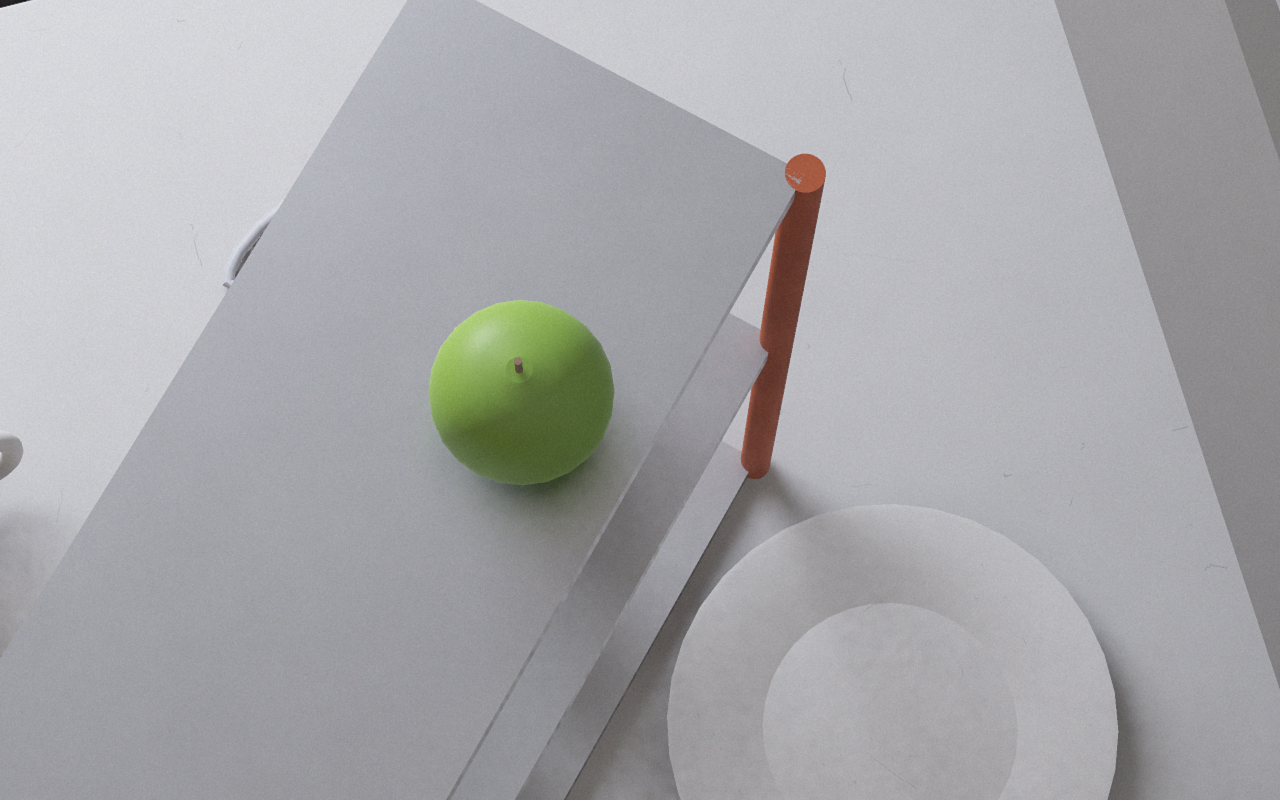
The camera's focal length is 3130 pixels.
Judge whether the spot at x=964, y=675 lies more than 0.59 metres away from the camera. Yes or no?
Answer:
yes
Tell me the distance from the viewpoint to the spot at x=619, y=114. Tell me briefly.
Answer:
About 1.08 metres from the camera.
How far is the spot at x=685, y=416 from the spot at x=619, y=114? Tell me briefly.
Answer:
About 0.21 metres.
From the camera, how far is the spot at x=685, y=416? Tell me briefly.
Answer:
1.26 metres or so.
If you measured straight from the spot at x=989, y=642 to the spot at x=325, y=40 with a ruler, what would you get? Tell me briefly.
Answer:
About 0.44 metres.
What is the depth value of the spot at x=325, y=40? Tell me briefly.
Answer:
1.53 metres from the camera.
